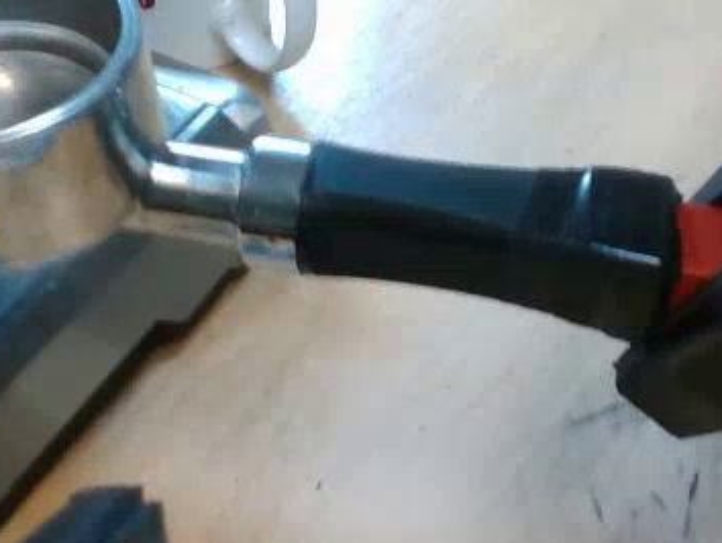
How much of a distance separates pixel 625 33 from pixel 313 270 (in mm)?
342

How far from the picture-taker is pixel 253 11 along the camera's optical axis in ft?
1.678

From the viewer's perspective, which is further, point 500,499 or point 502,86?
point 502,86

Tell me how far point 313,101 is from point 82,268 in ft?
0.549

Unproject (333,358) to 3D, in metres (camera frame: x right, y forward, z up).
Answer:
(-0.009, 0.412, -0.029)

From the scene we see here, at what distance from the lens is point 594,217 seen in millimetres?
225

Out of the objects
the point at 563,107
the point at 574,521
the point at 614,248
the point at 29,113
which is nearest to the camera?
the point at 614,248

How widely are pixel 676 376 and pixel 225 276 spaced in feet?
0.775

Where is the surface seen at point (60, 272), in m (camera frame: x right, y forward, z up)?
(-0.084, 0.360, 0.000)

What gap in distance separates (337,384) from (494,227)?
0.188 meters

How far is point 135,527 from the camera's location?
0.110 m

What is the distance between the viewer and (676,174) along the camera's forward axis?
477 millimetres

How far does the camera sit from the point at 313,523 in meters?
0.369

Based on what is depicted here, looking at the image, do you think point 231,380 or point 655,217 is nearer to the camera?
point 655,217

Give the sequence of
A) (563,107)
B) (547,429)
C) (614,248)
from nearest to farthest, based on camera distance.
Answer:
(614,248) → (547,429) → (563,107)

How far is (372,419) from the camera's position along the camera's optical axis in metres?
0.395

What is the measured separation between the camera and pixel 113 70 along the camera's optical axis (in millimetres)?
231

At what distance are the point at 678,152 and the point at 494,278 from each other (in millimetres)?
281

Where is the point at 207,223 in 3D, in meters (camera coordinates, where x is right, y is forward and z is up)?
(-0.029, 0.241, 0.009)

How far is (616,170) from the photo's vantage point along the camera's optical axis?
23.3 centimetres

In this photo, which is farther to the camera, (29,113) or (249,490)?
(249,490)

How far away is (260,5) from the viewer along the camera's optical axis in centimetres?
51.4

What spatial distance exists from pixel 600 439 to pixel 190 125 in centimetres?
16.5
